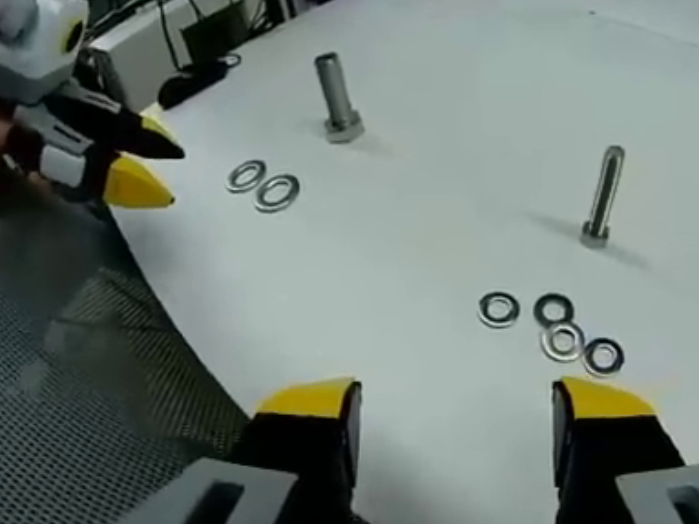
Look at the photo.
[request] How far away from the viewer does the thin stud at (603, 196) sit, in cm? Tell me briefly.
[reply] About 15.3 centimetres.
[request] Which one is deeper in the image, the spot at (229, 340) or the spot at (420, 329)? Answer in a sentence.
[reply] It's the spot at (229, 340).
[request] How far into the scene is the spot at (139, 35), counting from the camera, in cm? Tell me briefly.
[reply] 161.6 centimetres.
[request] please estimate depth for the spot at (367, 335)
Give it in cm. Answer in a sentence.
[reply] Its depth is about 18.8 centimetres.
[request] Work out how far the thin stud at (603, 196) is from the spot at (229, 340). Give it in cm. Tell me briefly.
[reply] 21.2 centimetres or so.
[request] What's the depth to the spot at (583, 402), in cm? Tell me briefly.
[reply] Estimated at 8.6 centimetres.
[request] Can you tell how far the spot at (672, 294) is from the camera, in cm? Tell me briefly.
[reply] Roughly 14.4 centimetres.
